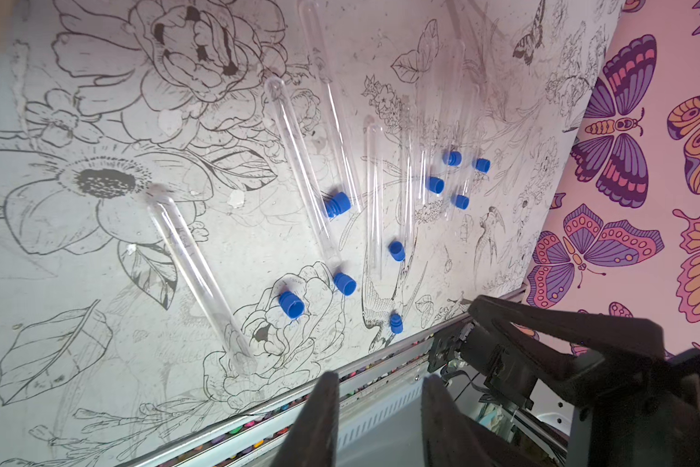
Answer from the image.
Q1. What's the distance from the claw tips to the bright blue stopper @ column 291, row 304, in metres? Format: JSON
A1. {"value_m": 0.171}

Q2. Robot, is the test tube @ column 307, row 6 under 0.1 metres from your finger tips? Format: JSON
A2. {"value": false}

